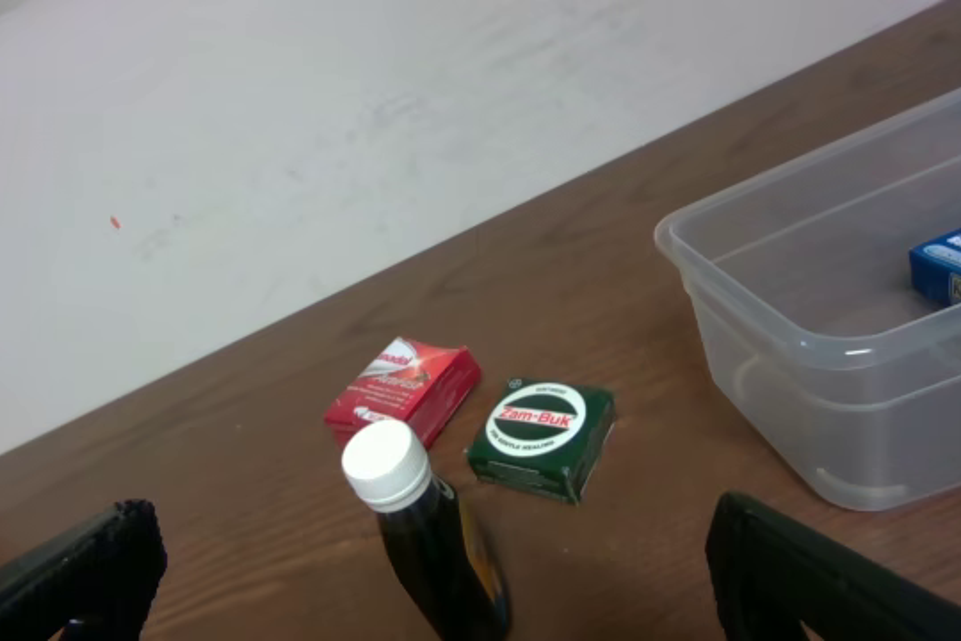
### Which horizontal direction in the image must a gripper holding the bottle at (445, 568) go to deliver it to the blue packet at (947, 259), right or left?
right

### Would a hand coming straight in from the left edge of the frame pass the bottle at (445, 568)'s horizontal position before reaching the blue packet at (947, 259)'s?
yes

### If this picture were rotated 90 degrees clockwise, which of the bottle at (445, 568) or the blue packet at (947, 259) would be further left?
the bottle

